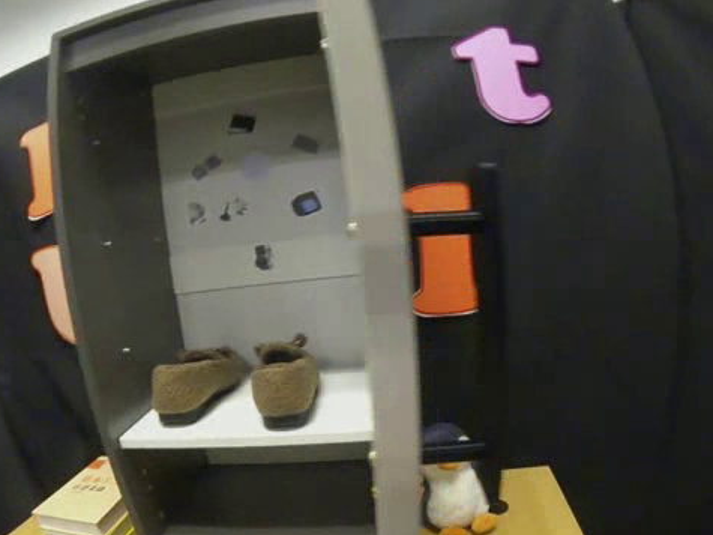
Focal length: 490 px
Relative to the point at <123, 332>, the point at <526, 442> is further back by 0.337 m.
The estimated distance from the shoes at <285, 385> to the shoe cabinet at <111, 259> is 0.302 m.
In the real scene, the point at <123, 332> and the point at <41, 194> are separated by 0.705 m, point to point.
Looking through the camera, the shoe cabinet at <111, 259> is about 0.591 m away.
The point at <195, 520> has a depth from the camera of 0.589 m.
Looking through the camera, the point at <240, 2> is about 0.507 m away.
